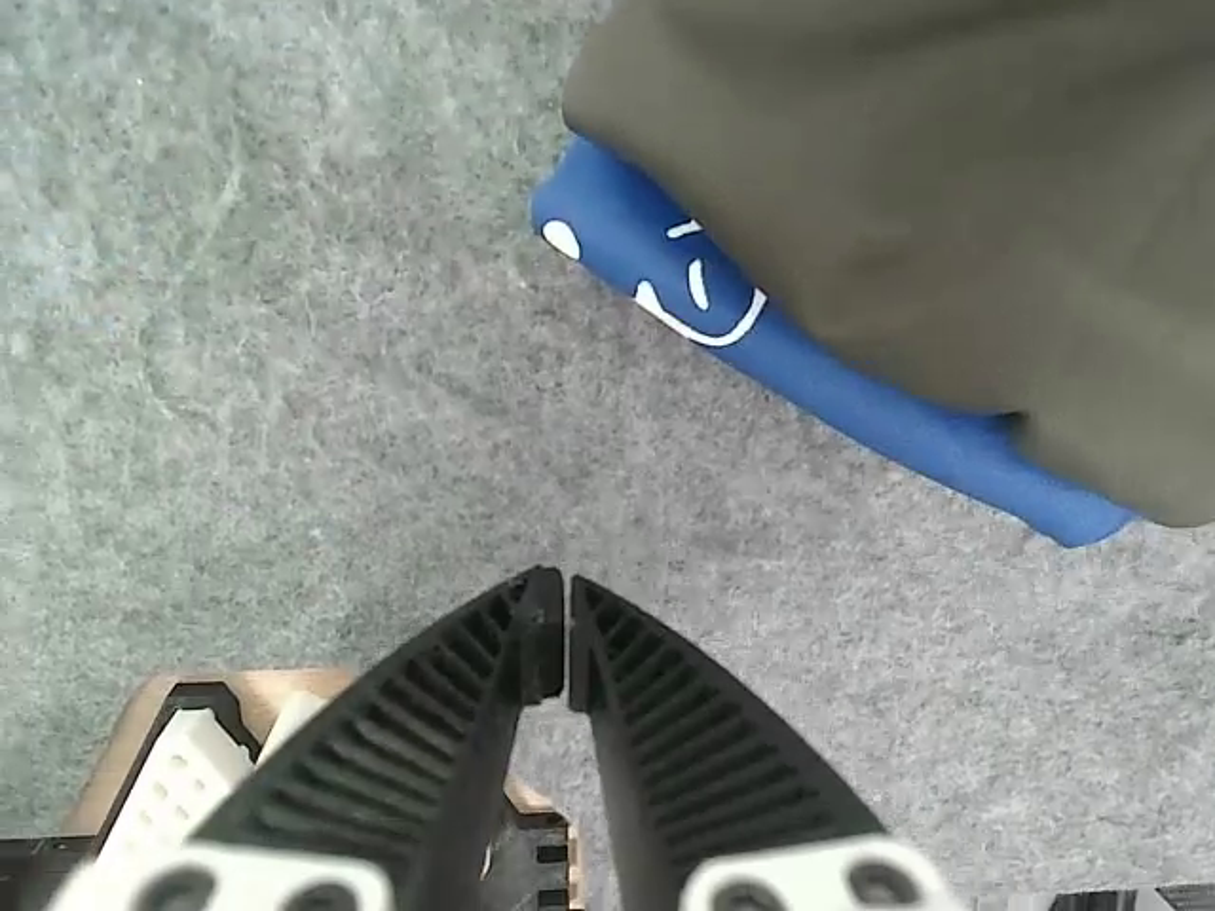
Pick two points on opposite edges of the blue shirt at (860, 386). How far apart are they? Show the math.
True size ≈ 14.3 cm
Edges: (549, 179), (1092, 542)
Apparent size = √((1092 − 549)² + (542 − 179)²) = 653 px
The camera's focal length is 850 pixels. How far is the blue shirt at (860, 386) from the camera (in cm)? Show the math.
Depth = focal length × true size ÷ apparent size = 850 × 14.3 ÷ 653 = 18.6 cm
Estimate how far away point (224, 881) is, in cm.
6.9
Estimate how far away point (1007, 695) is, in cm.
27.5
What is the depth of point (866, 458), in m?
0.25
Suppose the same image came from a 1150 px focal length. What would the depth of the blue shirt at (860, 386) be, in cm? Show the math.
Depth = focal length × true size ÷ apparent size = 1150 × 14.3 ÷ 653 = 25.2 cm
